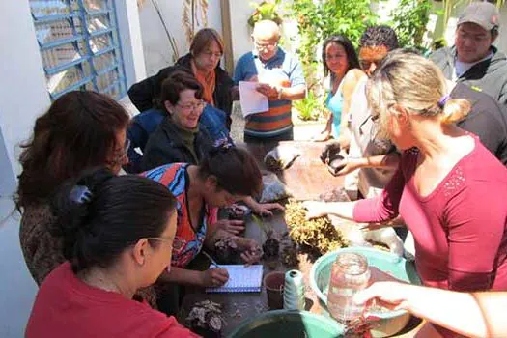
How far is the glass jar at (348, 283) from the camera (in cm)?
136.0
